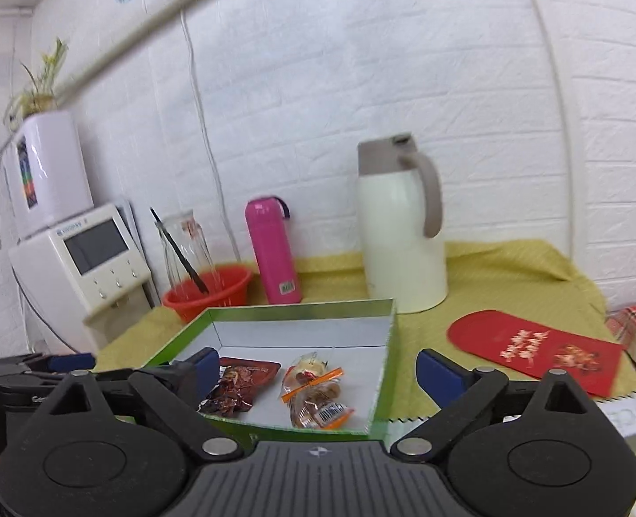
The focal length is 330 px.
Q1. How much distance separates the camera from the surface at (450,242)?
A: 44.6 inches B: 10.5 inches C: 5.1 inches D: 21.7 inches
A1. D

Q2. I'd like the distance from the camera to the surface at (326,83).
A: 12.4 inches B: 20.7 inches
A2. B

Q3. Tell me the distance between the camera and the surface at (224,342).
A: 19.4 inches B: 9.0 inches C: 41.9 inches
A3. A

